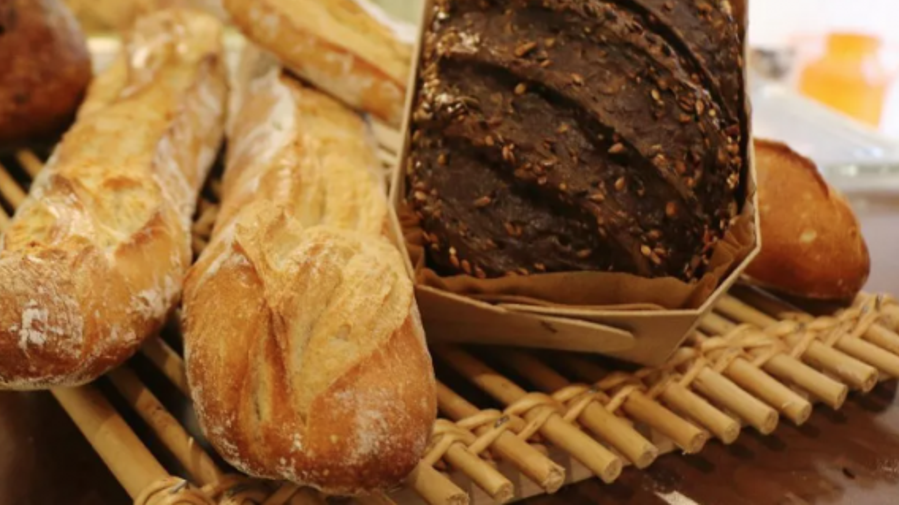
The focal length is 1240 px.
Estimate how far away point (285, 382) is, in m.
0.445
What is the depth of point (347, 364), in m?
0.449
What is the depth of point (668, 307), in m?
0.515
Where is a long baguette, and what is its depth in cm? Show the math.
Position in the image: (307, 303)
Edges: (279, 75), (330, 493)
Span in pixels = √((330 − 279)² + (493 − 75)²) = 421 px
Actual span ≈ 16.0 cm
Depth = focal length × actual span ÷ span in pixels = 1240 × 16.0 ÷ 421 = 47.1 cm
